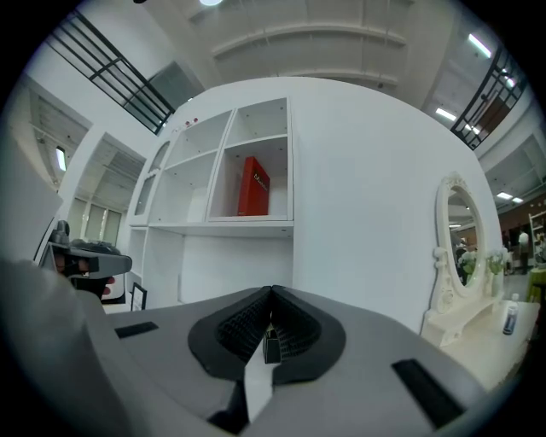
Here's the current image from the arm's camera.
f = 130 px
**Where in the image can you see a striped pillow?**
I don't see any striped pillow in this image.

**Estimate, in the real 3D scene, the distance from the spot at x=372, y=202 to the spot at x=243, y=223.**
0.559 meters

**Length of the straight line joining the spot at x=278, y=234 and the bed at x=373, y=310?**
I don't see a bed.

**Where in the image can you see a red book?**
x=252, y=187

